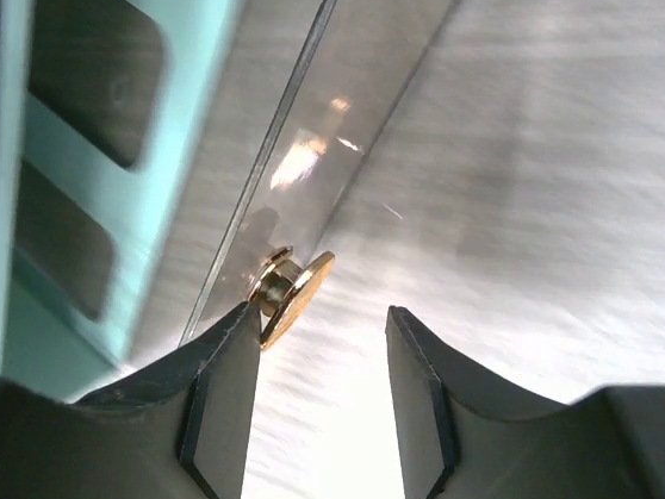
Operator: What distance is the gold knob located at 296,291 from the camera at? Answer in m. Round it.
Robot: 0.15
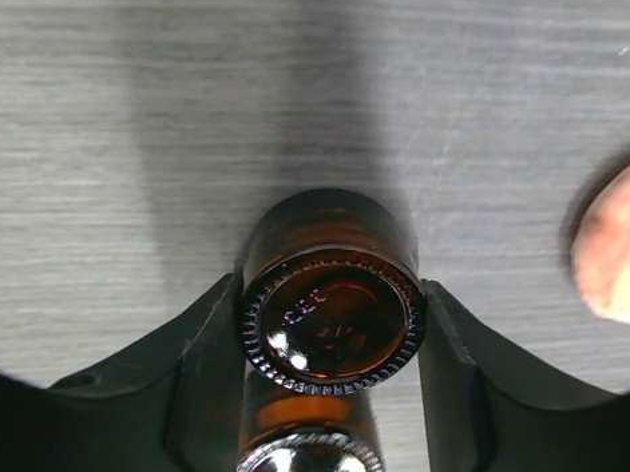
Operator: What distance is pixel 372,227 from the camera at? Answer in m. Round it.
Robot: 0.13
